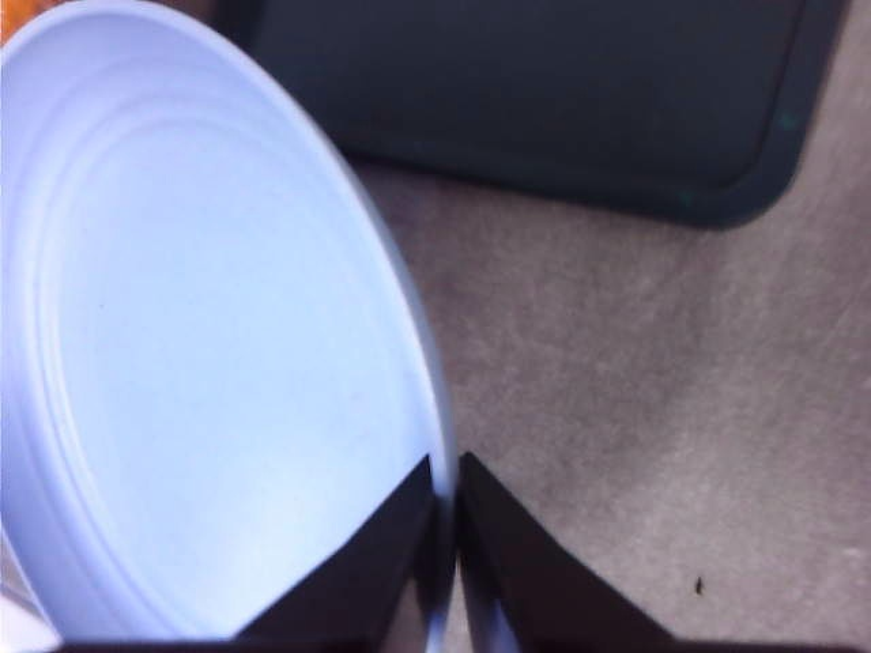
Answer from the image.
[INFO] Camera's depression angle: 69°
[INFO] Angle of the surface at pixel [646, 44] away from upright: 89°
